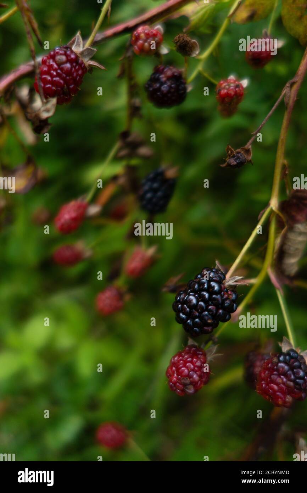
- Hey, how wide's the red berry near 60,74? Use inches.
- About 0.6 inches.
- The brown dried calyx near 237,157 width? Use inches.
- About 0.4 inches.
- How long is the green stem near 248,242 please? Use inches.
- About 1.0 inches.
